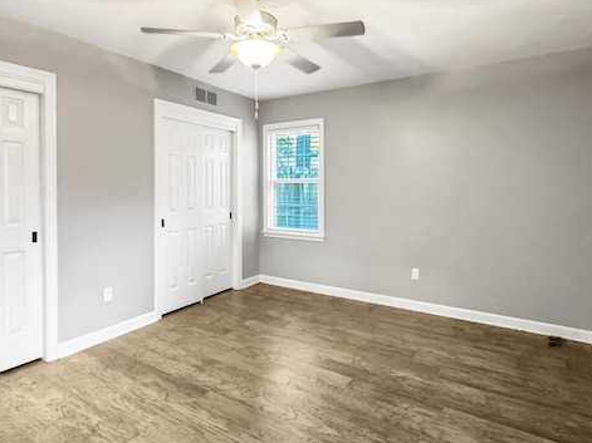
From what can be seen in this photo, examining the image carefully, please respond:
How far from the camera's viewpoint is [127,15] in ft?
8.27

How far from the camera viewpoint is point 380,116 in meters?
4.14

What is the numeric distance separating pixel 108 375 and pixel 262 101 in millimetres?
3681

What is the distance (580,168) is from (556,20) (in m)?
1.25

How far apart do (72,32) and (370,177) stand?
303 cm

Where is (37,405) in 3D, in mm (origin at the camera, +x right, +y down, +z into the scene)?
(-1575, 1126, 2175)

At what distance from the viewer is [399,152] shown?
4048 millimetres

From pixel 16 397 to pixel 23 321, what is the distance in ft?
1.96

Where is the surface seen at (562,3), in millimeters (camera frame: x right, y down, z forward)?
(1662, -1361, 2405)

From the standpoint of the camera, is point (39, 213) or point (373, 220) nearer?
point (39, 213)

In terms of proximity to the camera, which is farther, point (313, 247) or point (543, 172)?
point (313, 247)

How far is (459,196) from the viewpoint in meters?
3.74

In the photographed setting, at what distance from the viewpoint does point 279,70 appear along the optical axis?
3694mm

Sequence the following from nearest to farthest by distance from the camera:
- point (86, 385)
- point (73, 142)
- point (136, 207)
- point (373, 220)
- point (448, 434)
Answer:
1. point (448, 434)
2. point (86, 385)
3. point (73, 142)
4. point (136, 207)
5. point (373, 220)

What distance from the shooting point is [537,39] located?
2962 mm

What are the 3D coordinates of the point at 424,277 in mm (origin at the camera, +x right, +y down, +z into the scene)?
(1364, 611, 3955)

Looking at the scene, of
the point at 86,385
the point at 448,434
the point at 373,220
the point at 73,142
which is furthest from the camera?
the point at 373,220

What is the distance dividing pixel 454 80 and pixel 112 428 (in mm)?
3983

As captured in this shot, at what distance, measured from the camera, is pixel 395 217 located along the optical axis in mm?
4097

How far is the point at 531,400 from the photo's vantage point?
7.53 ft

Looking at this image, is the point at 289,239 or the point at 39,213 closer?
the point at 39,213

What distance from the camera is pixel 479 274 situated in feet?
12.0

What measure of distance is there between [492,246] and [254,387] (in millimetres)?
2606
